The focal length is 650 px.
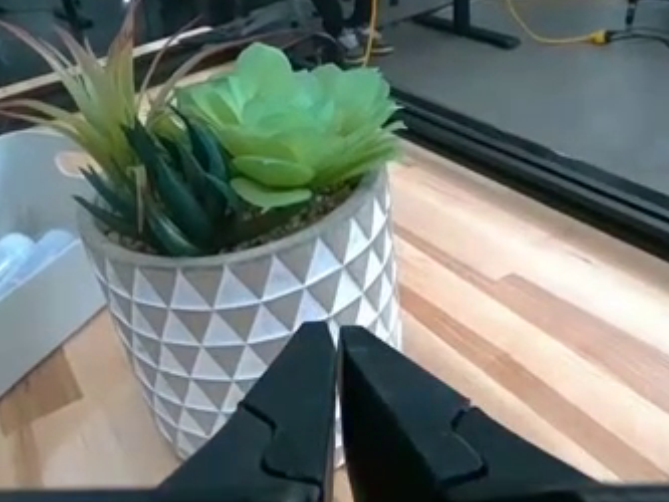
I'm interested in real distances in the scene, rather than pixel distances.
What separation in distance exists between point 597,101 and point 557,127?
1.013 feet

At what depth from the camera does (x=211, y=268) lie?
0.739 feet

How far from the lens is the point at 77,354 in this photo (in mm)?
383

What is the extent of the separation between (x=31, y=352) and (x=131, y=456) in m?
0.100

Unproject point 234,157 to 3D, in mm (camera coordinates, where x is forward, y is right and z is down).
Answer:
(234, -37, -34)

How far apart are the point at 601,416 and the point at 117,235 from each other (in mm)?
234

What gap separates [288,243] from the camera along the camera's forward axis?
9.01 inches

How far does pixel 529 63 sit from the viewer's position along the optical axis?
10.574 ft

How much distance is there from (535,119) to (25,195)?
2.514 m

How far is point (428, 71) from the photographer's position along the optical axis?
327.8 centimetres

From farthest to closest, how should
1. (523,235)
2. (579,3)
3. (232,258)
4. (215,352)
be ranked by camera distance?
(579,3)
(523,235)
(215,352)
(232,258)

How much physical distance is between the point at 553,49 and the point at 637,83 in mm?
578

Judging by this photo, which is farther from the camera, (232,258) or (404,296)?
(404,296)

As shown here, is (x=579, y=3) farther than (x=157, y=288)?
Yes

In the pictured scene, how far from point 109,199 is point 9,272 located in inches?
8.64

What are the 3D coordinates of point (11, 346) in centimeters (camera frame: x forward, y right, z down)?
(35.0, -18.1, 5.3)

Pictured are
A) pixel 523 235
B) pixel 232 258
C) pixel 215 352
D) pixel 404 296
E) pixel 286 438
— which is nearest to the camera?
pixel 286 438

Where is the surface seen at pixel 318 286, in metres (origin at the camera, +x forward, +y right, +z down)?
(0.242, -0.006, 0.013)

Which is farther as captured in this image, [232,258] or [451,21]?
[451,21]

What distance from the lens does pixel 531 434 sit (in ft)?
1.017

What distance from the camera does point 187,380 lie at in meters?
0.260

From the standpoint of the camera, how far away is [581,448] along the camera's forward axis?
302 millimetres

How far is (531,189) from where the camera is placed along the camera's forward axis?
48.3 centimetres
